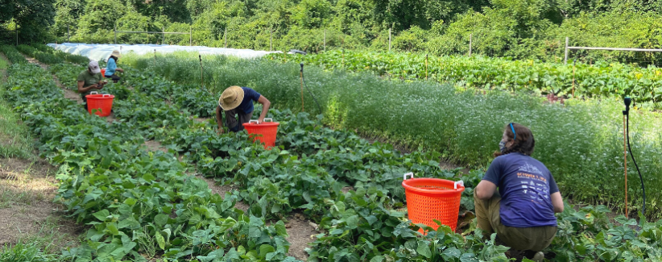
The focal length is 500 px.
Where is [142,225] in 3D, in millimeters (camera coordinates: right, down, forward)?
(-1406, 705, 3775)

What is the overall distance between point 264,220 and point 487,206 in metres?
1.65

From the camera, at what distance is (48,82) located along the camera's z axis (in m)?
11.5

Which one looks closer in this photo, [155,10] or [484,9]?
[484,9]

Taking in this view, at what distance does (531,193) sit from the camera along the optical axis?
10.7ft

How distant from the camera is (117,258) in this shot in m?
3.14

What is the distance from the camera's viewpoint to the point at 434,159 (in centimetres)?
546

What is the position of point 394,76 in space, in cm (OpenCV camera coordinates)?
(172, -149, 1370)

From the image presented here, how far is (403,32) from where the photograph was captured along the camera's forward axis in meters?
26.4

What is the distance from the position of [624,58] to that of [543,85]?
6.58 m

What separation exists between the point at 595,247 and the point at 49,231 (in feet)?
12.9

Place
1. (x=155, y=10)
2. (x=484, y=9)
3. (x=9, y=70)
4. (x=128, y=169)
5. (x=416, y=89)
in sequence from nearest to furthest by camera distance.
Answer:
(x=128, y=169) < (x=416, y=89) < (x=9, y=70) < (x=484, y=9) < (x=155, y=10)

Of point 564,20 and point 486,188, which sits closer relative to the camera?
point 486,188

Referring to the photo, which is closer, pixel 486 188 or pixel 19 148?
pixel 486 188

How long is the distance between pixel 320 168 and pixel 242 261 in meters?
2.03

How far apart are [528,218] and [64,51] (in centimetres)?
2969

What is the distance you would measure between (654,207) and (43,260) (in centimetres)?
475

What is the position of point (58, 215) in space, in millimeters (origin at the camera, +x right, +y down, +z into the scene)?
(-2219, 688, 4109)

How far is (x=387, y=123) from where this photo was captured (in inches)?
287

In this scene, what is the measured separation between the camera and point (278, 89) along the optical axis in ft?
32.8

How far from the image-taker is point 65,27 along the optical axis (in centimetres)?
4175

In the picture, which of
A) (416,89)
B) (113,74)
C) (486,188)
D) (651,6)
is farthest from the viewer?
(651,6)

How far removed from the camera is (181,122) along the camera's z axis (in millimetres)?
7898
